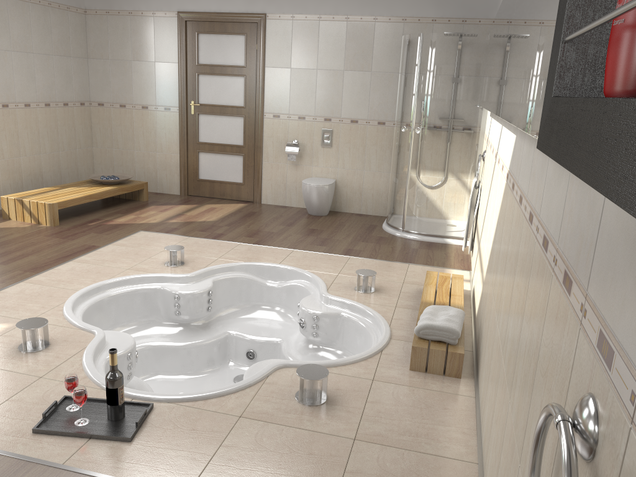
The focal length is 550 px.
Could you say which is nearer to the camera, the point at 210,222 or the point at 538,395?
the point at 538,395

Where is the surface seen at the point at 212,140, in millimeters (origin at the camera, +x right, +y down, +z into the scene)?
(-1271, -1175, 6613)

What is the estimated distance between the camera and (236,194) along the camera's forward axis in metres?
6.69

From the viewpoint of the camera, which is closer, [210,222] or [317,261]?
[317,261]

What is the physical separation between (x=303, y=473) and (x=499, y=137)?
87.5 inches

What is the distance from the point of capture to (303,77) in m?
6.13

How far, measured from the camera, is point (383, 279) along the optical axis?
13.8 feet

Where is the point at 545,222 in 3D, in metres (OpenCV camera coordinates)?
(0.58, -0.04, 1.40)

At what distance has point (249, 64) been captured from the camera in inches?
246

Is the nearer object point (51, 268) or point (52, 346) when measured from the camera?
point (52, 346)

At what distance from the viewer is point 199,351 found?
3.90m

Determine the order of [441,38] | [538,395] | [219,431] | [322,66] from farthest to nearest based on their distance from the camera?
[322,66] → [441,38] → [219,431] → [538,395]

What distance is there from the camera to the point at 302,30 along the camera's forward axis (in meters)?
6.01

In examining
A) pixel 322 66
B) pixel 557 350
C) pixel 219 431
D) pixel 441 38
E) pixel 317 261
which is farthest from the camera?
pixel 322 66

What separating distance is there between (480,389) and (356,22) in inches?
175

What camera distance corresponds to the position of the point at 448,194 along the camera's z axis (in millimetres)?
5196

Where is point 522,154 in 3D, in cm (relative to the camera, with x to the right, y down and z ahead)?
(76, -31, 204)

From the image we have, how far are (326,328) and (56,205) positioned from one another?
9.98ft

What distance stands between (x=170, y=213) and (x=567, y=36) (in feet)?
18.3

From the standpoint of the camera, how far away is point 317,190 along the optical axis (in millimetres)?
5888

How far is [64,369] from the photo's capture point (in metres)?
2.66

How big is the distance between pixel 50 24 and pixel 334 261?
427 cm

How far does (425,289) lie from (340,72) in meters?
3.26
